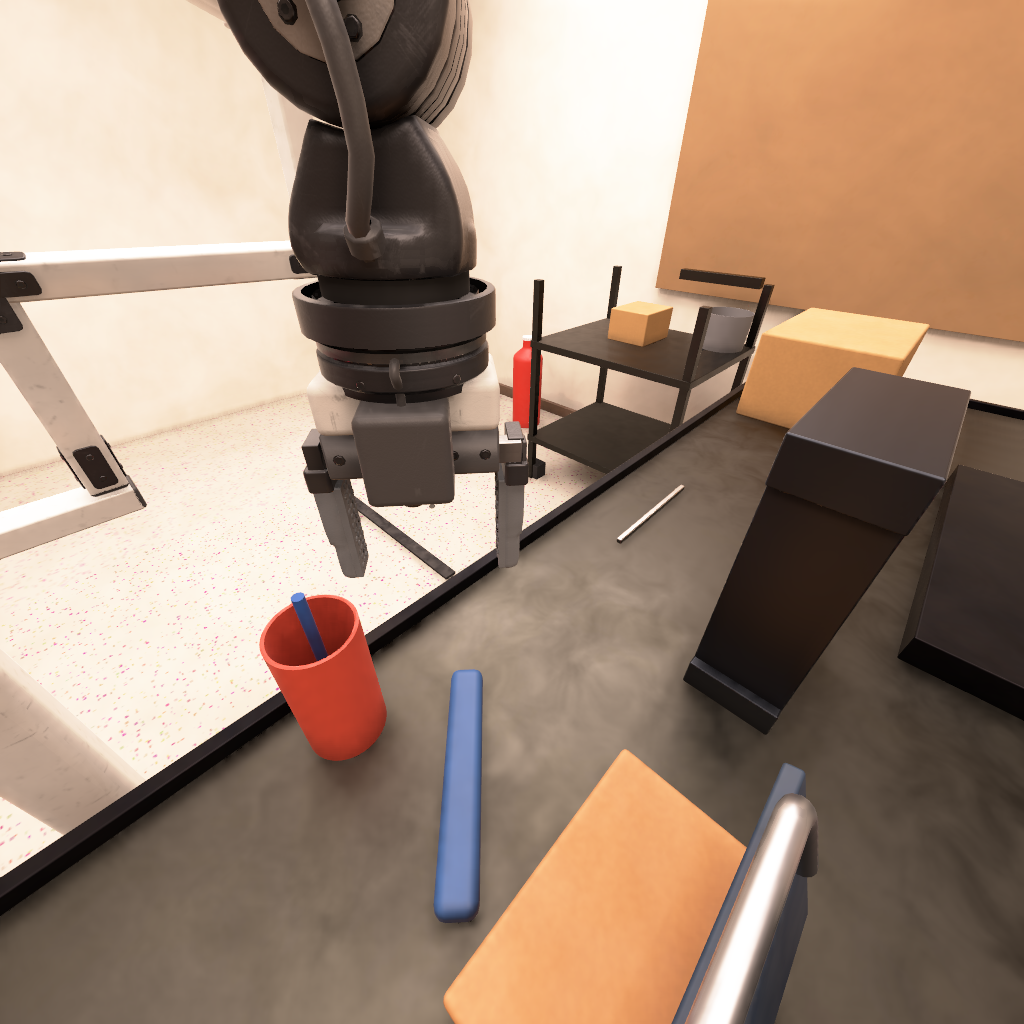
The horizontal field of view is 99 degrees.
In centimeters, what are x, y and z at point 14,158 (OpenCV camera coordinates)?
(-219.3, -155.8, 193.0)

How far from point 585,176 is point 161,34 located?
212.5 centimetres

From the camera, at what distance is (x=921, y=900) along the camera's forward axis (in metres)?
0.301

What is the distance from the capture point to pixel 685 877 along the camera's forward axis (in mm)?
270

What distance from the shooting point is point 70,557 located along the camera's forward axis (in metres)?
1.819

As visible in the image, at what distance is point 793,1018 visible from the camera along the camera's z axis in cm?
25.7

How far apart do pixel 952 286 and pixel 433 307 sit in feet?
7.309

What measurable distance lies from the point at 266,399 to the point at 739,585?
3.461 metres

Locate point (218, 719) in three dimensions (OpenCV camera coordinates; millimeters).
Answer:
(-854, 604, 1274)

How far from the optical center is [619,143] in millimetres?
2102

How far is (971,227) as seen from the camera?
1.451 m

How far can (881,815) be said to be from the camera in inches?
13.46

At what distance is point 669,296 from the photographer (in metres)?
2.242

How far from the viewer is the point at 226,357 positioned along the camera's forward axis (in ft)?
9.254

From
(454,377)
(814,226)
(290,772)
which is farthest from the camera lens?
(814,226)

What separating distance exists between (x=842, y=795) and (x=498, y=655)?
1.014 ft

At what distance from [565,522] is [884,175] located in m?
1.934

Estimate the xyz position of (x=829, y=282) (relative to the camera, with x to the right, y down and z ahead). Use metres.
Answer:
(1.275, -0.922, 1.758)

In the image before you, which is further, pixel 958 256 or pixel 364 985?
pixel 958 256

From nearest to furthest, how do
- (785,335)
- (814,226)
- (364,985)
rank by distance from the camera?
(364,985)
(785,335)
(814,226)

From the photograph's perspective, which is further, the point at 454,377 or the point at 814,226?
the point at 814,226

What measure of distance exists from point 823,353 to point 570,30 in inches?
91.96

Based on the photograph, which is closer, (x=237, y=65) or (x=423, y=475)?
(x=423, y=475)
